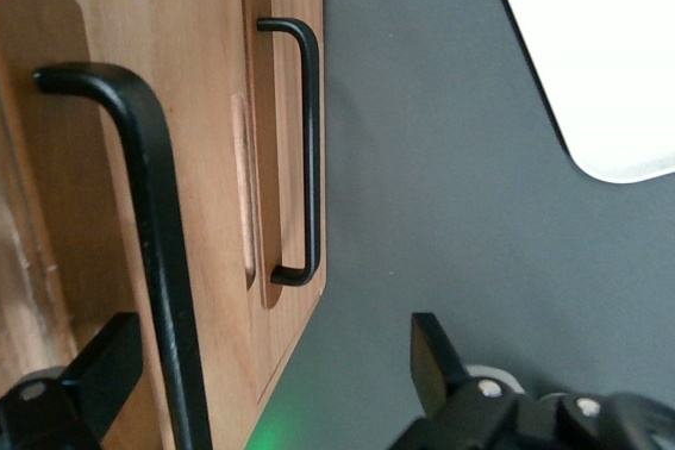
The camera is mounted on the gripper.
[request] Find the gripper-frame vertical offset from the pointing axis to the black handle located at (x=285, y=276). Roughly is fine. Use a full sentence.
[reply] The up/down move of the end effector in its own frame that lines it up with the black handle located at (x=285, y=276) is 0.04 m down.
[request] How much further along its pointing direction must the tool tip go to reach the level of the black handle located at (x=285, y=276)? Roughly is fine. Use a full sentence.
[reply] The along-axis distance from the fingertips to the black handle located at (x=285, y=276) works out to 0.14 m.
